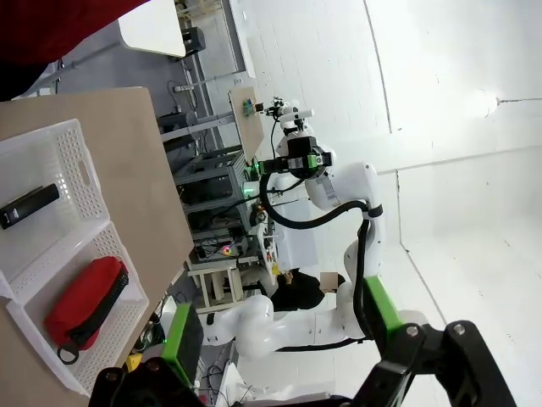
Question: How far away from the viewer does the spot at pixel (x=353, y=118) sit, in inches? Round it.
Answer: 156 in

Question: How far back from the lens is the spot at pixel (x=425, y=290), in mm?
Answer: 3352 mm

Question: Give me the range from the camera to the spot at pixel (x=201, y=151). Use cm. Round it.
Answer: 355 cm

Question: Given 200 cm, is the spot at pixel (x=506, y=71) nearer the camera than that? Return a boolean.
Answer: False

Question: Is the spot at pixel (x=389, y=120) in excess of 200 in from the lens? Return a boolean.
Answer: False

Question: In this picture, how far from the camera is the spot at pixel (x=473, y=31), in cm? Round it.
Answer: 315 cm

